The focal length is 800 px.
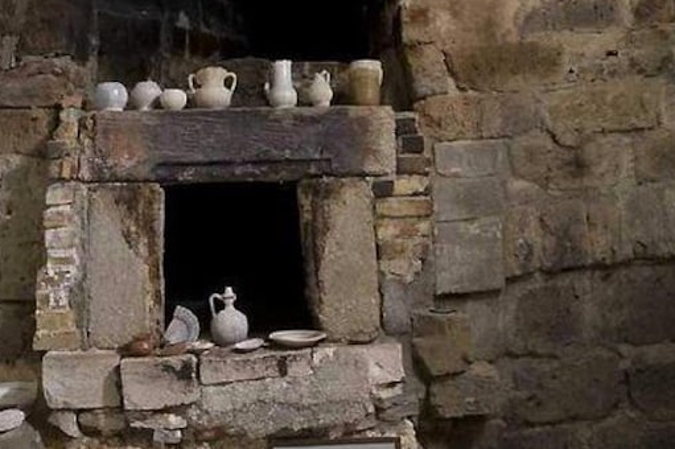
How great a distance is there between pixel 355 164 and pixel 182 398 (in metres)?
0.86

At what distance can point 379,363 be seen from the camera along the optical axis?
7.77 ft

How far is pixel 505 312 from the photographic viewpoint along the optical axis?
2622 millimetres

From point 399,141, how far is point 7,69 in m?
1.28

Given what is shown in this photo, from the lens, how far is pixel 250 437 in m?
2.28

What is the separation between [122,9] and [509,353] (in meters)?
1.83

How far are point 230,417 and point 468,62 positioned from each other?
1.35 metres

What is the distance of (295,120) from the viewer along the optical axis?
245cm

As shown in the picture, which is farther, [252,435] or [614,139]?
[614,139]

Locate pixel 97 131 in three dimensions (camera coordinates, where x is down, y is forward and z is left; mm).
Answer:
(-279, 2374, 719)

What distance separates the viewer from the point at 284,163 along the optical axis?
8.01ft

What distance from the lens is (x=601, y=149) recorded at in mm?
2683

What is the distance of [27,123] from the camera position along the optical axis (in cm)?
250

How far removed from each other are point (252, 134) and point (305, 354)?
2.23ft

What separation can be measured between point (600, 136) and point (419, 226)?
2.23 feet

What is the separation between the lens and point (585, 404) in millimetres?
2638

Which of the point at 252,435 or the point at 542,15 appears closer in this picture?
the point at 252,435

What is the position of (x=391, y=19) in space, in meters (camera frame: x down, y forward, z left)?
(-0.69, 2.79, -0.18)

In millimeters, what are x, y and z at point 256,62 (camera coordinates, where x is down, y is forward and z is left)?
(-567, 2855, 286)

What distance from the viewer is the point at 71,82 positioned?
257 cm
